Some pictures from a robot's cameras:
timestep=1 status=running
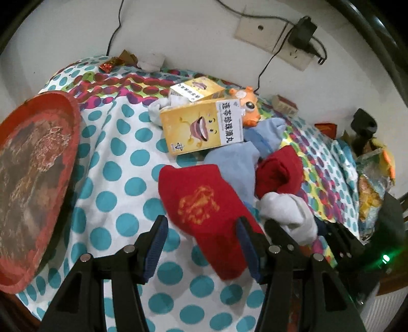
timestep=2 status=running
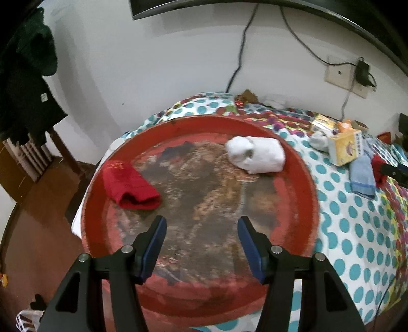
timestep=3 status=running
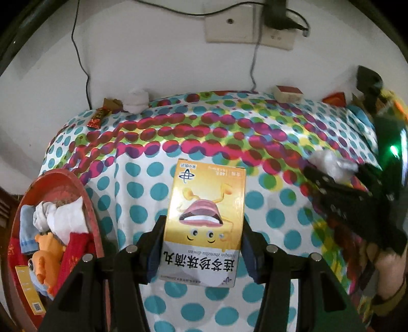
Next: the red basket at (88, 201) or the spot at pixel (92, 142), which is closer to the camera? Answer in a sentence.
The red basket at (88, 201) is closest.
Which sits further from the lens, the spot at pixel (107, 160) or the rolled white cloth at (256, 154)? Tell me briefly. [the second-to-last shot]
The spot at pixel (107, 160), I'd say.
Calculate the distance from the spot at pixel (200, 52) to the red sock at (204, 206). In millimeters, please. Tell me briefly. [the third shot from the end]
Around 328 millimetres.
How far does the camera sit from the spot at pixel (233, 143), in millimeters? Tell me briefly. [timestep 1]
178 millimetres from the camera.
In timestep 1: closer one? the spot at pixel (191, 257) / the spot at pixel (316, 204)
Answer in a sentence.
It looks like the spot at pixel (191, 257) is nearer.
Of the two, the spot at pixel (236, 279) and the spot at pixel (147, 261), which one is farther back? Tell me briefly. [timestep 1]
The spot at pixel (236, 279), by depth.
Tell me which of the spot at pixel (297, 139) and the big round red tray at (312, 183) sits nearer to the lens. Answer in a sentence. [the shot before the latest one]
The big round red tray at (312, 183) is nearer the lens.
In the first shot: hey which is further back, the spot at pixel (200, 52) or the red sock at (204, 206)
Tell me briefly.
The spot at pixel (200, 52).
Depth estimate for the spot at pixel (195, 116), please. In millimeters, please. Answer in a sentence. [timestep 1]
It's 156 millimetres away.
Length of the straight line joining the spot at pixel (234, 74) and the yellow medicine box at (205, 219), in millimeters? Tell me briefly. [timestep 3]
Looks like 301 millimetres.
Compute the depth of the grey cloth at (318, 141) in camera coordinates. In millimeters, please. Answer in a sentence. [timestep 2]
I'd say 248 millimetres.
